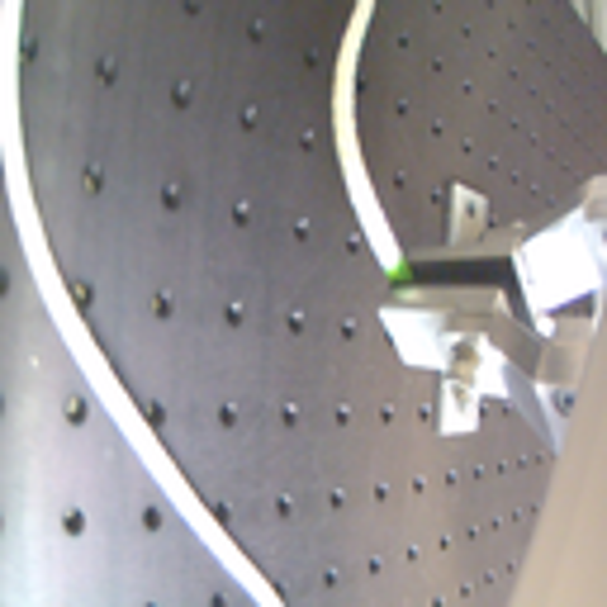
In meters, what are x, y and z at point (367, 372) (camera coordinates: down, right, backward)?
(0.019, 0.026, -0.193)

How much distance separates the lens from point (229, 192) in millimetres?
157

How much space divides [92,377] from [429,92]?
169mm

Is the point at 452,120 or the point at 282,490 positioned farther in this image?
the point at 452,120

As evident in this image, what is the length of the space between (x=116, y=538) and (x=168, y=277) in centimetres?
6.0

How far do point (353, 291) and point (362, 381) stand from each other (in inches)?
1.04

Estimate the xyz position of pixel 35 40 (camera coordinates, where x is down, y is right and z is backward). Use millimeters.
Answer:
(-55, -72, -119)

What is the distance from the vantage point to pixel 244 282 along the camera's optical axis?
0.525ft

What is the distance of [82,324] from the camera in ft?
0.42

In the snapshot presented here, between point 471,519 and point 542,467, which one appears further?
point 542,467

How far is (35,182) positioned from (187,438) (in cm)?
7.1

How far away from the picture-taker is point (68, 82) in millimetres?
125

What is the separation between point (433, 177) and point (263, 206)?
91 mm

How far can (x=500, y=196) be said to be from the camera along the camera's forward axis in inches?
9.93

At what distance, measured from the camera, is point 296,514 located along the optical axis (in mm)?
173

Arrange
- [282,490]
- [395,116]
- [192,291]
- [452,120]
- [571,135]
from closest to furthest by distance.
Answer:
[192,291] < [282,490] < [395,116] < [452,120] < [571,135]

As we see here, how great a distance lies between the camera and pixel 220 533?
5.97 inches

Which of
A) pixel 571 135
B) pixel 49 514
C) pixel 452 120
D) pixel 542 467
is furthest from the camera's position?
pixel 571 135

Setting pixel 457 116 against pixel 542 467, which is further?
pixel 542 467

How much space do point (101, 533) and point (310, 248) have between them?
0.323 feet

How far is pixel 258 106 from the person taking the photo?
0.16m

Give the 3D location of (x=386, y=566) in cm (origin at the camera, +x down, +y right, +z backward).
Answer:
(8.3, 3.7, -20.2)

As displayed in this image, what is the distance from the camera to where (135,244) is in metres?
0.14
